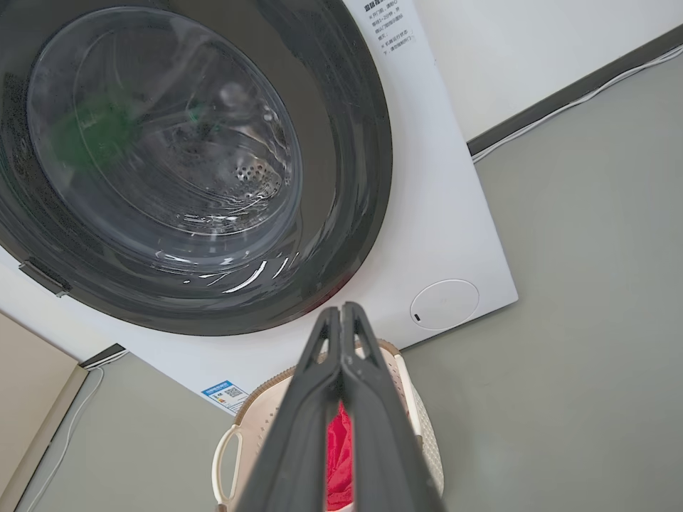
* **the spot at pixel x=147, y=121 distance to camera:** 38.7 cm
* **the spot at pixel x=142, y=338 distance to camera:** 53.2 cm
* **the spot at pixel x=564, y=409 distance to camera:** 44.4 cm
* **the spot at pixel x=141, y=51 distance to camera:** 33.0 cm
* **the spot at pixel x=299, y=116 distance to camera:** 32.2 cm
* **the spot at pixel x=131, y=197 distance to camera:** 43.5 cm
